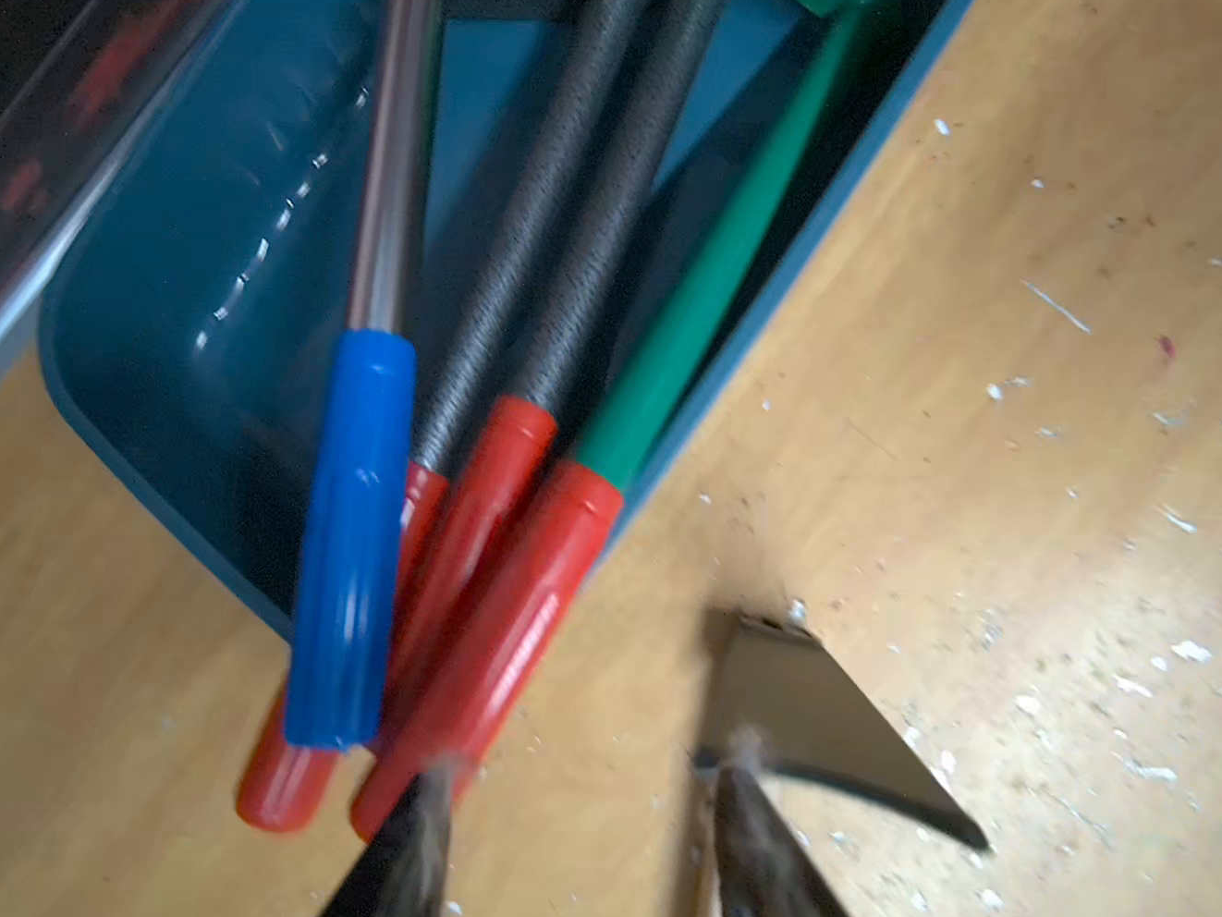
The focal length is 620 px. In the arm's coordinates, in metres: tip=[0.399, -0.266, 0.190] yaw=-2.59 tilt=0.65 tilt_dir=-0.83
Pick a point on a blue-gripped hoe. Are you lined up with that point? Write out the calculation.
Blue-gripped hoe: pixel (350, 537)
Spot straight below the gripper: (621, 640)
Offset right in the picture ≈ -0.070 m
Offset up in the picture ≈ 0.039 m
Picture right, in the arm's axes = (cos(yaw), sin(yaw)) = (cos(-2.59), sin(-2.59)) = (-0.852, -0.524)
Picture up, in the arm's axes = (-sin(yaw), cos(yaw)) = (0.524, -0.852)
Move = offset right × picture right + offset up × picture up = -0.070 × (-0.852, -0.524) + 0.039 × (0.524, -0.852) = (0.080, 0.003) m
Target = tip + move = (0.399, -0.266) + (0.080, 0.003) = (0.479, -0.263) m
Distance to move = √(0.080² + 0.003²) = 0.080 m
Lined up (within 0.02 m)? 0.080 ≥ 0.02, so no
